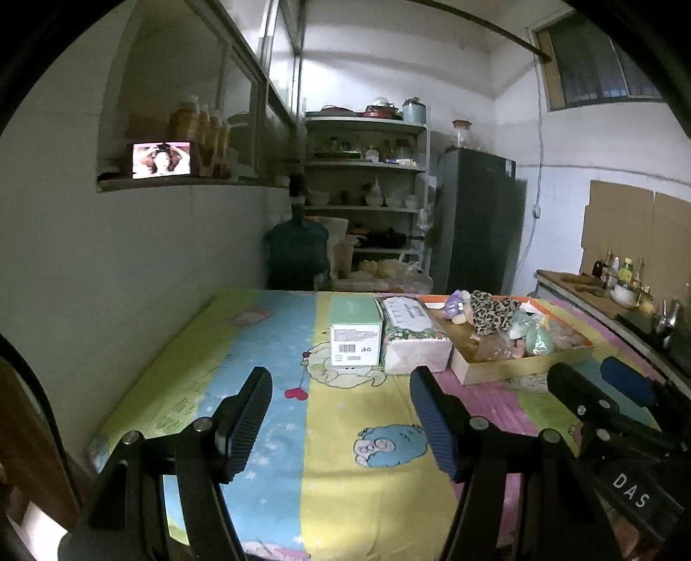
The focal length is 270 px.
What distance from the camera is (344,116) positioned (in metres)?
1.698

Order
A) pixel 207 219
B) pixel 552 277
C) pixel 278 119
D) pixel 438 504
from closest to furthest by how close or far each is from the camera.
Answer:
pixel 438 504
pixel 207 219
pixel 552 277
pixel 278 119

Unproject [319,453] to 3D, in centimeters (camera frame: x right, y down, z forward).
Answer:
(-2.2, 14.2, 21.7)

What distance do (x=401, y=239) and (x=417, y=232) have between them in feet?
0.520

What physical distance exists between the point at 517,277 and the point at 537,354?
2.206m

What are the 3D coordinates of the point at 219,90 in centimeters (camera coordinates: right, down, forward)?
(-38.6, -65.5, 56.0)

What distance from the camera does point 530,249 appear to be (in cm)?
181.4

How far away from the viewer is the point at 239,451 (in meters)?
0.073

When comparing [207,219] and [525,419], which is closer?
[525,419]

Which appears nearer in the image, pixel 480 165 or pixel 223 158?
pixel 223 158

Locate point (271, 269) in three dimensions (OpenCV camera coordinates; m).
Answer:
(-0.312, -0.135, 1.118)

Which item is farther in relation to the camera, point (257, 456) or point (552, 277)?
point (552, 277)

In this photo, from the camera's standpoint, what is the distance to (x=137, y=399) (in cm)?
24.6

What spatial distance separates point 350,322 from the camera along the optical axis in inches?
12.74

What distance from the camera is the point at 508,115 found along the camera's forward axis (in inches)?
67.09

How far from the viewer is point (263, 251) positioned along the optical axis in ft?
3.366

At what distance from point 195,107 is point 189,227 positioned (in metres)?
0.256

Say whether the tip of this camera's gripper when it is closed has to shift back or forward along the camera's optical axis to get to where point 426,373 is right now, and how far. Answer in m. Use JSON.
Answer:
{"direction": "back", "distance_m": 0.022}

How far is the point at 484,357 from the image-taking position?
1.049 ft

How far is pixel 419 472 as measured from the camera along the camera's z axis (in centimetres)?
19.3

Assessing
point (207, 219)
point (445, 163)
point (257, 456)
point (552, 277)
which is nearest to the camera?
point (257, 456)

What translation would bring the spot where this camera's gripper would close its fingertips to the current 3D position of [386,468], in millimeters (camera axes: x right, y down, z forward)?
(39, 116, 70)

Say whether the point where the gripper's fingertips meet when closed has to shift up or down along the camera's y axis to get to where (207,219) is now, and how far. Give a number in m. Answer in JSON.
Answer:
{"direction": "up", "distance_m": 0.220}

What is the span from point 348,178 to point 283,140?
2.147 feet

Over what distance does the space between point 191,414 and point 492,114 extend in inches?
124.96

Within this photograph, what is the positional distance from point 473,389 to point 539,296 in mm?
1268

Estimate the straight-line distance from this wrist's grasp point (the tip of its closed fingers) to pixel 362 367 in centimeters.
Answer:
22.1
